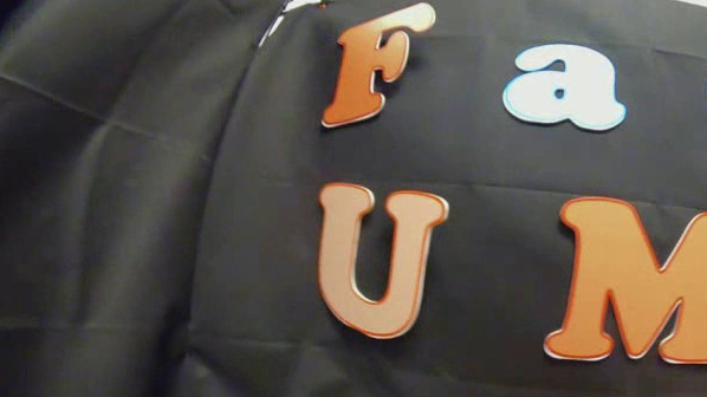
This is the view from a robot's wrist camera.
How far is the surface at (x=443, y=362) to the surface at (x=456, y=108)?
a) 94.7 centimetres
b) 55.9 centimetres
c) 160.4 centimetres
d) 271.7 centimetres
b

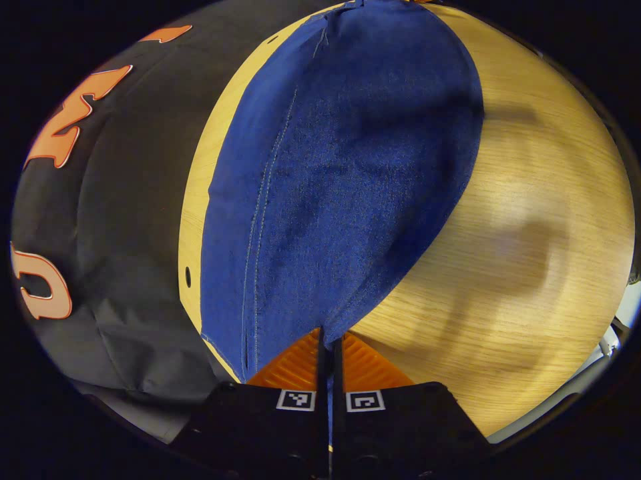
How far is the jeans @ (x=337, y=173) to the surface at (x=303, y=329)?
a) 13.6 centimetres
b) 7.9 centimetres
a

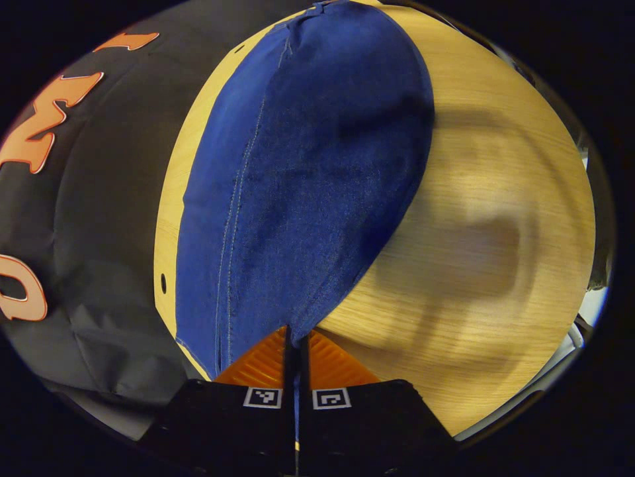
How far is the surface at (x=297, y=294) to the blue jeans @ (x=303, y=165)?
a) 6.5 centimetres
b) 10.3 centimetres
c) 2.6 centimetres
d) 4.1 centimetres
b

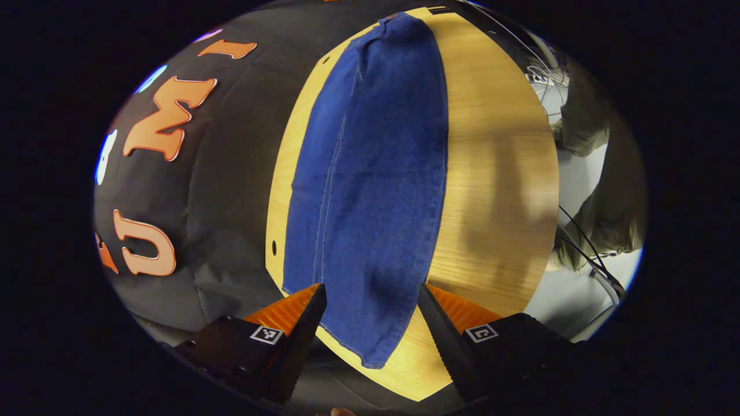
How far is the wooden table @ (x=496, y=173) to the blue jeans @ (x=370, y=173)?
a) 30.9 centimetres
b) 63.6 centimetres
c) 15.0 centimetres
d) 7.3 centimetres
c

